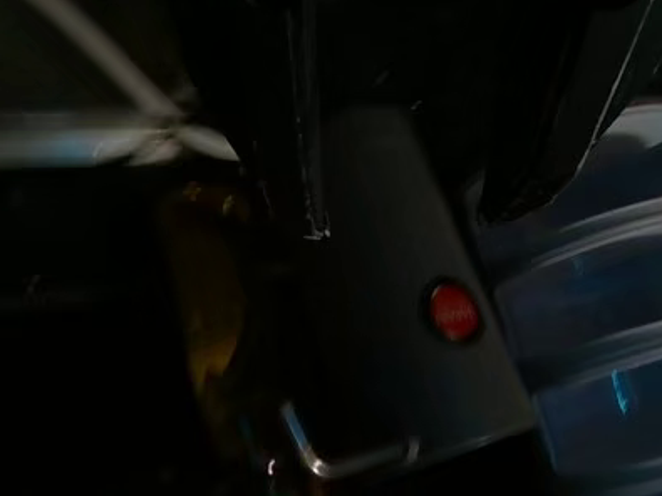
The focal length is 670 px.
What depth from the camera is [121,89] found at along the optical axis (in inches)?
16.84

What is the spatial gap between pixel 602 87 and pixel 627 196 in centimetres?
54.8

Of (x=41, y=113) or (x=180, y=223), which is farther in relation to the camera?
(x=180, y=223)

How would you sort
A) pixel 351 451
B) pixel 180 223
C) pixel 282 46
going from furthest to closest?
pixel 180 223 > pixel 351 451 > pixel 282 46

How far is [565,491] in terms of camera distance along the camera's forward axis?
0.520 meters

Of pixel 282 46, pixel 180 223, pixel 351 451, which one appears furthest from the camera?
pixel 180 223

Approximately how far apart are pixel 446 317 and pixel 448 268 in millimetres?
36

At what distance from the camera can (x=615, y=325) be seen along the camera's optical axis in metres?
0.543

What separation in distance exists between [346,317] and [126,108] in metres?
0.193

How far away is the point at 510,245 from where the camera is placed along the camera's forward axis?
1.890 ft

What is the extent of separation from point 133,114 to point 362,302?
0.622ft

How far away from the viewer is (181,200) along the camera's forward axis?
1.643ft

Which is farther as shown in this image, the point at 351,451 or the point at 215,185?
the point at 215,185

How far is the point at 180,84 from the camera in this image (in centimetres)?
43.2

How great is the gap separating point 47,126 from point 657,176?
1.649 ft

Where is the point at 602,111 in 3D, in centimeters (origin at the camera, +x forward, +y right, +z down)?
(7.4, 3.0, -1.5)

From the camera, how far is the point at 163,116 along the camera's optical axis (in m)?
0.432

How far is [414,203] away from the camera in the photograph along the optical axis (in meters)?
0.438

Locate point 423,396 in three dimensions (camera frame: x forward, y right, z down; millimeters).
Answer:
(390, 55, 89)

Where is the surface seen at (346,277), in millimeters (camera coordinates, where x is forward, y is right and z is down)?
(418, 9, 19)

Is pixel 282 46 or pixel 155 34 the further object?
pixel 155 34

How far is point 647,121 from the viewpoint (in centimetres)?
57.8

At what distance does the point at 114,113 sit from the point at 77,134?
2.7cm
